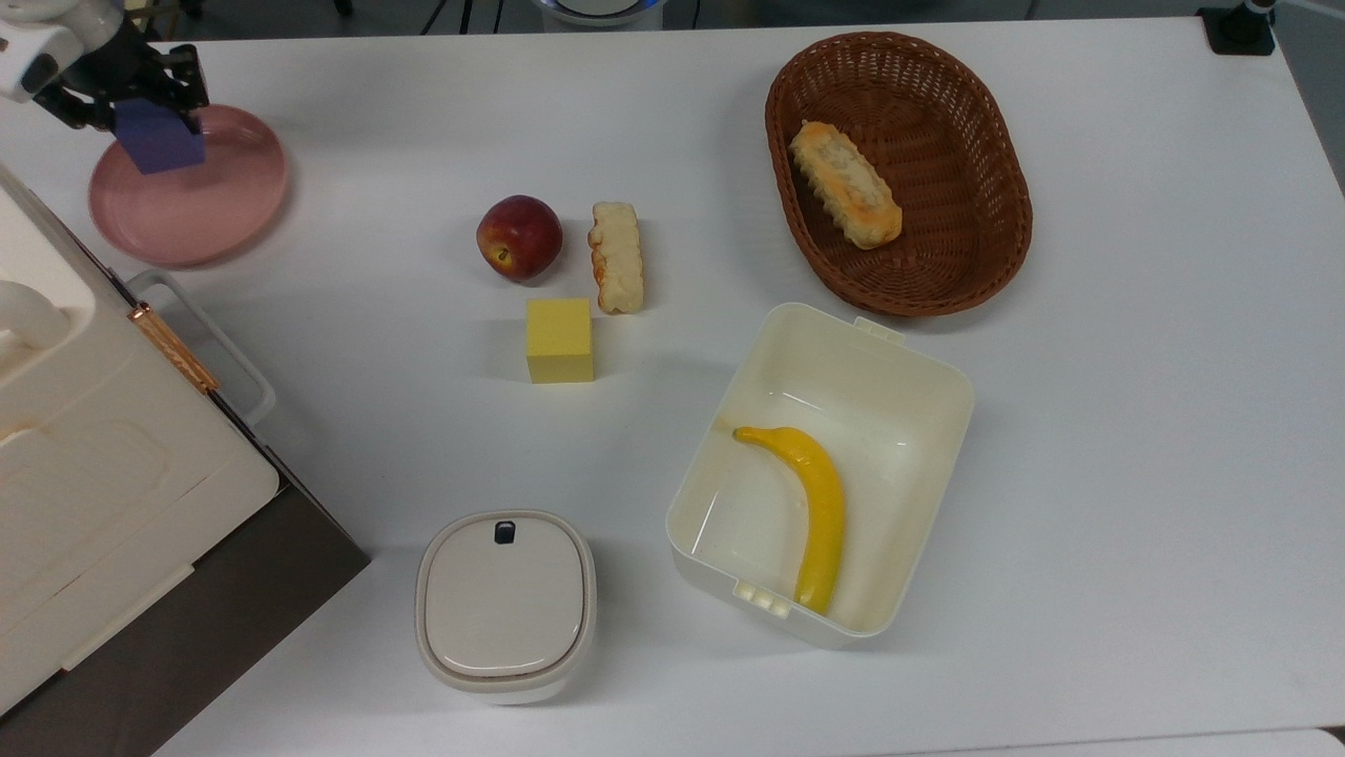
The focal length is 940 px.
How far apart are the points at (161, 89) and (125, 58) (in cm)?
8.0
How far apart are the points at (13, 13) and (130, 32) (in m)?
0.100
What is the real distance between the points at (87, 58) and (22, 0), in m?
0.078
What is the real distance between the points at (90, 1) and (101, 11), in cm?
1.4
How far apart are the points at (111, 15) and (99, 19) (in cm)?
1.3
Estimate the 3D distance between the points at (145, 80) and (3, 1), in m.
0.155
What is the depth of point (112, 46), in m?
0.758
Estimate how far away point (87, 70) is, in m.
0.764
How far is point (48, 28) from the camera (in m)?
0.698
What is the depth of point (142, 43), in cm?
79.8
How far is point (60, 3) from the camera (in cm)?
68.9
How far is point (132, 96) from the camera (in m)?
0.844
